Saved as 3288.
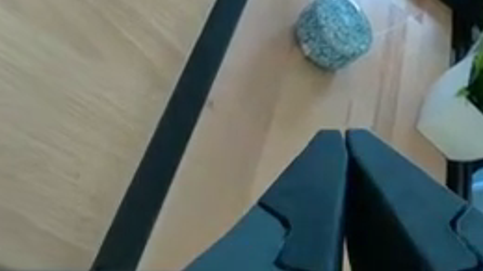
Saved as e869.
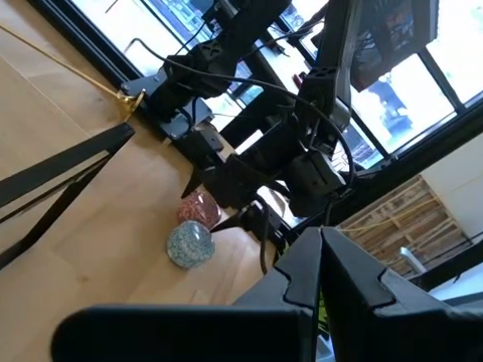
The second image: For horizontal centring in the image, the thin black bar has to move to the right.
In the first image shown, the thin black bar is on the left.
